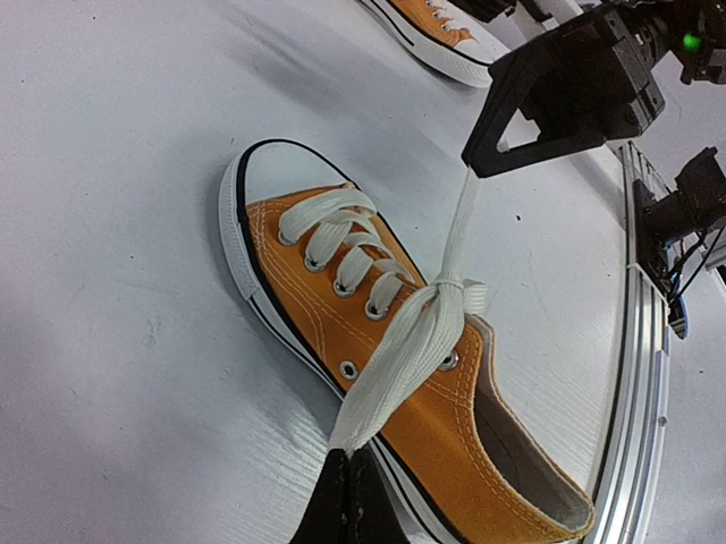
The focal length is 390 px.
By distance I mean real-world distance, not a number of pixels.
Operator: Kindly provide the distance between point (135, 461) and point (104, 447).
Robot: 16 millimetres
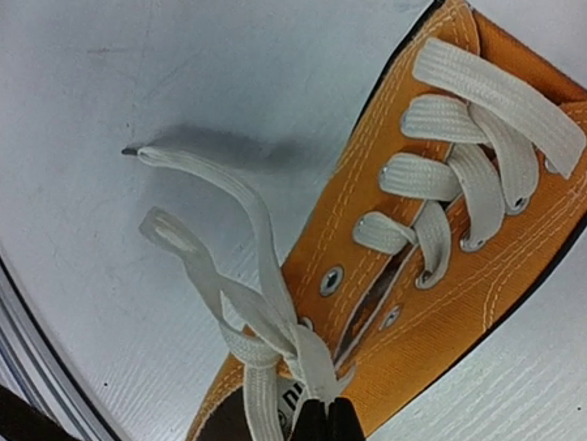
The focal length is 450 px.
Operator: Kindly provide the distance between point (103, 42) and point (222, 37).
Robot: 95 millimetres
